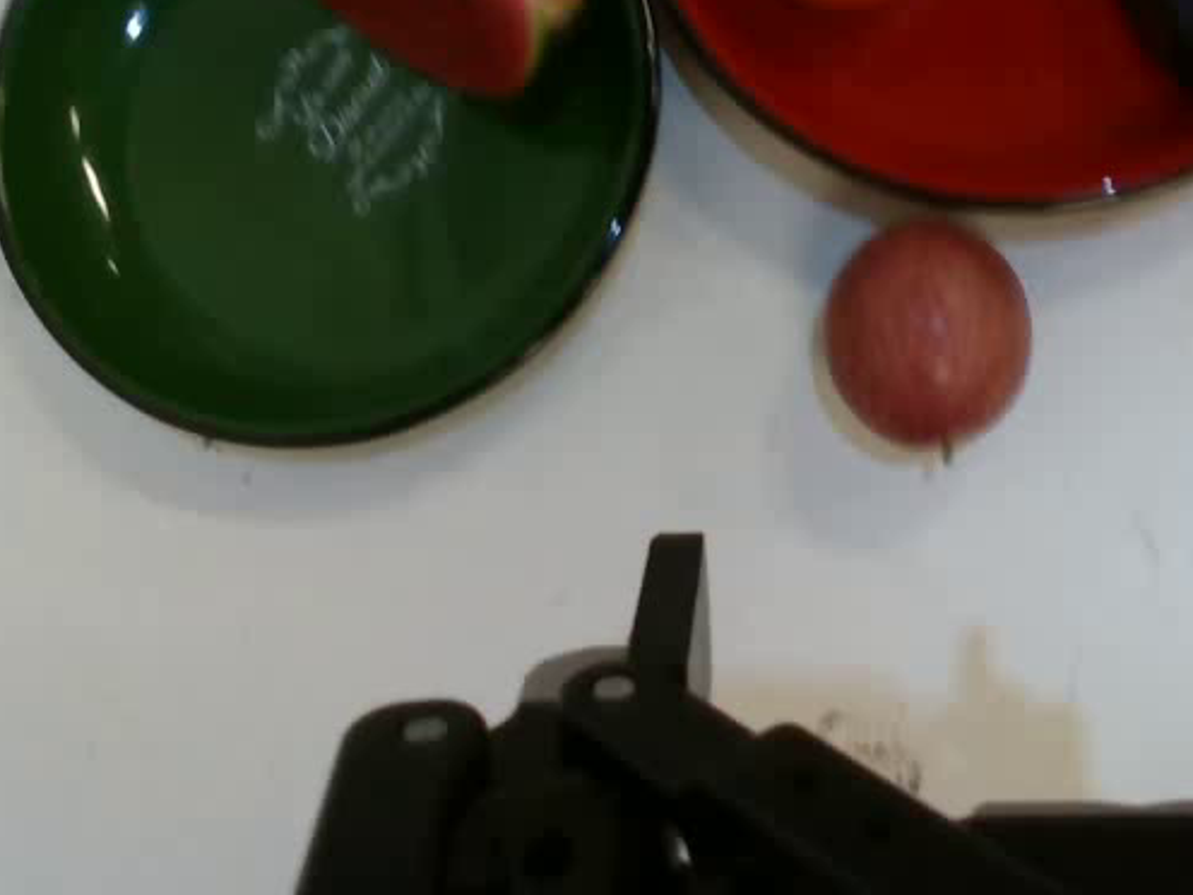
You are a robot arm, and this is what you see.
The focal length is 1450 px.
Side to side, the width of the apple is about 6.2 cm.
